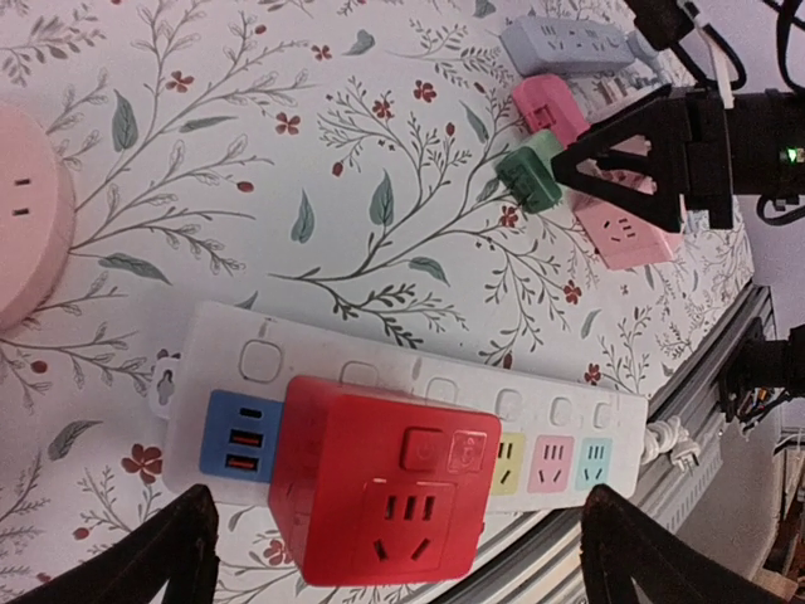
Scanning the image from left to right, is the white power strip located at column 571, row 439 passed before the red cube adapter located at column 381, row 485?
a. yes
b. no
b
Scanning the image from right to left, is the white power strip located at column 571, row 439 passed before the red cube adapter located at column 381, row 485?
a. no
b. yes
b
